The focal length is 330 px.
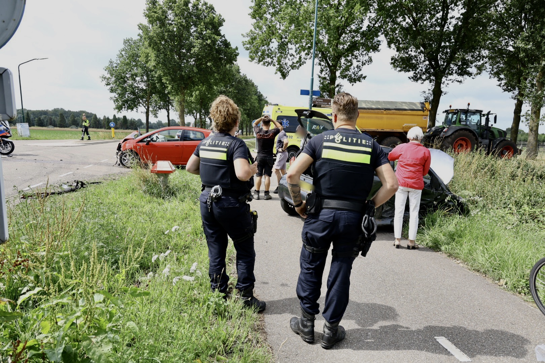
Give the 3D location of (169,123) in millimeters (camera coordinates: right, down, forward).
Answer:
(-14979, -8452, 48500)

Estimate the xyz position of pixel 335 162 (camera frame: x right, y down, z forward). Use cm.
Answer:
(50, -15, 266)

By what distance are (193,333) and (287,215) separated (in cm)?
476

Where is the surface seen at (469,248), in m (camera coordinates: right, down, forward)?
(2.97, 1.02, 5.06)

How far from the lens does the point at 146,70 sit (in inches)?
1699

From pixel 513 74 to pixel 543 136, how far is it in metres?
33.2

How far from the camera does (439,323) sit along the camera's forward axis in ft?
10.8

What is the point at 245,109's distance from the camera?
174ft

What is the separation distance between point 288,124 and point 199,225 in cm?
1087

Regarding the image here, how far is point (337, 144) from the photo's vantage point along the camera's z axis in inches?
105

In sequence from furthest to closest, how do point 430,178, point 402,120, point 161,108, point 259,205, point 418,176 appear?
point 161,108
point 402,120
point 259,205
point 430,178
point 418,176

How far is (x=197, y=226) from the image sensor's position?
550cm

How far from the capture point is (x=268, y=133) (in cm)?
770

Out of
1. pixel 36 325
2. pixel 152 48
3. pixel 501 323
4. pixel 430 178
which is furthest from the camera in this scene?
pixel 152 48

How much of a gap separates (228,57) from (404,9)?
47.8 feet

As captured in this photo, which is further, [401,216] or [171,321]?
[401,216]

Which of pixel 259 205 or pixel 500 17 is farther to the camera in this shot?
pixel 500 17

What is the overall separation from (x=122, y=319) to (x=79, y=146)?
906 inches

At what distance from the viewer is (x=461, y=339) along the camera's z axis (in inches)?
119

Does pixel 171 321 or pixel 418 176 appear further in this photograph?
pixel 418 176

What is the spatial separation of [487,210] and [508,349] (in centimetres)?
457

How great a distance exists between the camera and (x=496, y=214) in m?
6.55

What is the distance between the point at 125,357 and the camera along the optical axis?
6.61 feet
